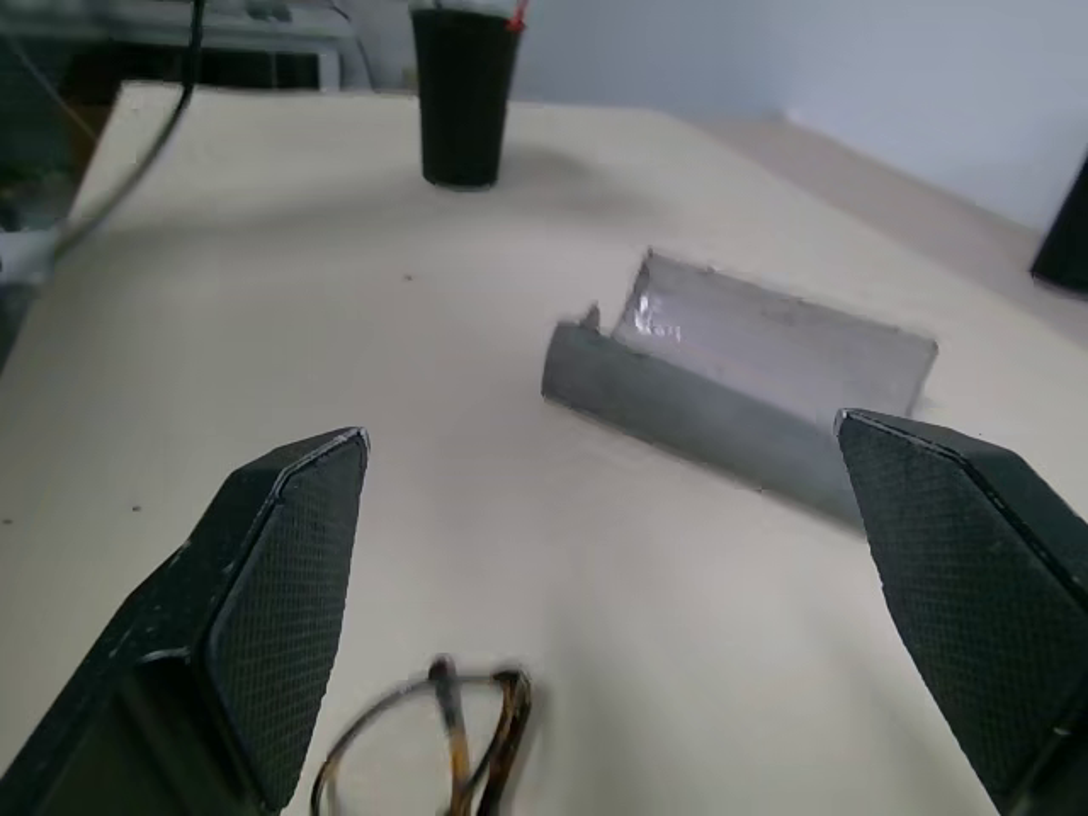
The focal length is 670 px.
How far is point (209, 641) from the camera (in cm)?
5.6
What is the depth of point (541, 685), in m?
0.187
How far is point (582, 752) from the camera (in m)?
0.173
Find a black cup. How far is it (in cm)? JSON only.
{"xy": [466, 152], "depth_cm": 49.0}
